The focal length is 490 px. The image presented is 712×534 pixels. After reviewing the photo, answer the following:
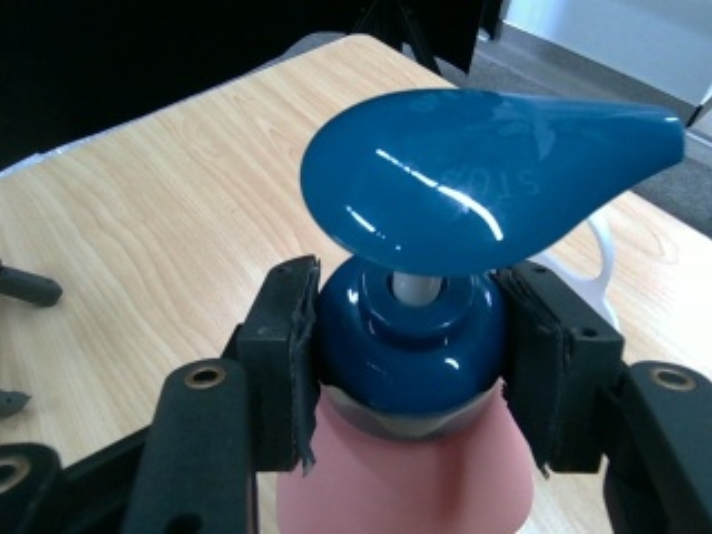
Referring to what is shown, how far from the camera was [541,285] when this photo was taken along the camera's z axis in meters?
0.09

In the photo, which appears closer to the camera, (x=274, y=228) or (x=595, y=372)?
(x=595, y=372)

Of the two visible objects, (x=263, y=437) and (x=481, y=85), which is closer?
(x=263, y=437)

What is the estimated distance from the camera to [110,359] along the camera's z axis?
342mm

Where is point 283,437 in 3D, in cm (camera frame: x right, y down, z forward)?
(-1.1, 2.6, 7.4)

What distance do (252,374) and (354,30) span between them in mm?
1616

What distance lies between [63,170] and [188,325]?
0.24m

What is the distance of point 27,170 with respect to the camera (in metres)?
0.47

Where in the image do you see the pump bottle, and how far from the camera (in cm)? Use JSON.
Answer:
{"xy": [406, 477], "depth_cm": 8.8}

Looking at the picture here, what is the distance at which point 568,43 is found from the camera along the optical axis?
1.62m

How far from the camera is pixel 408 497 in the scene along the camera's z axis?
0.290 feet

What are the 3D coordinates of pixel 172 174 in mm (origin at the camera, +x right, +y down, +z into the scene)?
(-173, -87, 459)

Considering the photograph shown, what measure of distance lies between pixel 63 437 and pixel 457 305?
32.4cm

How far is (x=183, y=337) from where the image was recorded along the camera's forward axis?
351mm

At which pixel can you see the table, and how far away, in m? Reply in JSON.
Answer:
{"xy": [170, 188], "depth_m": 0.448}

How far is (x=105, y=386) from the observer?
12.97 inches

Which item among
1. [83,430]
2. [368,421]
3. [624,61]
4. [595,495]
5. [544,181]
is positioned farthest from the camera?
[624,61]

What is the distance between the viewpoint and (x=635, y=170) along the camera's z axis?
0.06m
